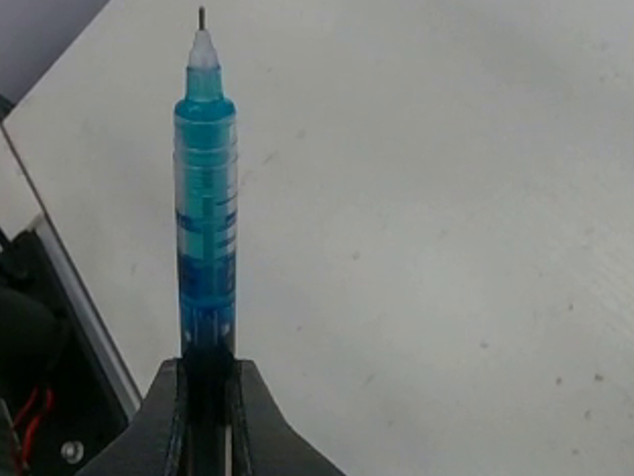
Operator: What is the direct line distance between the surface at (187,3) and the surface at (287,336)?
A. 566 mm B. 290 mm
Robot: B
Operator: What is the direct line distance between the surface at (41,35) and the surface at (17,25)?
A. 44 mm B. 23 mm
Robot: B
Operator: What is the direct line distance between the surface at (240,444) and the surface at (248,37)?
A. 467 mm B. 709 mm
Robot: A
